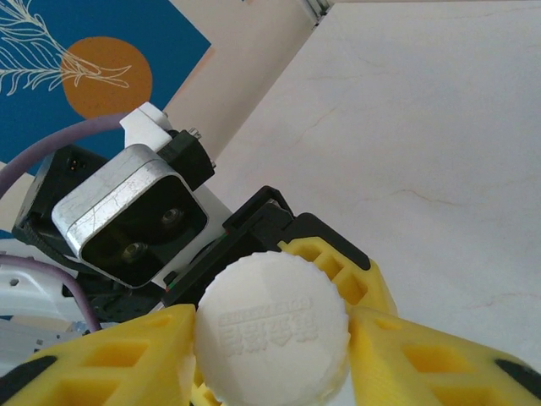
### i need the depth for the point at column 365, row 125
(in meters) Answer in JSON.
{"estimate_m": 0.500}

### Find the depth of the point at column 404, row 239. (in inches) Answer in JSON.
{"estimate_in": 15.2}

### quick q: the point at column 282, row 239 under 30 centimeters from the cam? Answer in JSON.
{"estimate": true}

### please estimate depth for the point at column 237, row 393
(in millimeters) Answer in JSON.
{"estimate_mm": 84}

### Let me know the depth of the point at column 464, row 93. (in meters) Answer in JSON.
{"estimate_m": 0.420}

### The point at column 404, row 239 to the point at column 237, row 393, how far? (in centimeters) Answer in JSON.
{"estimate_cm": 34.5}

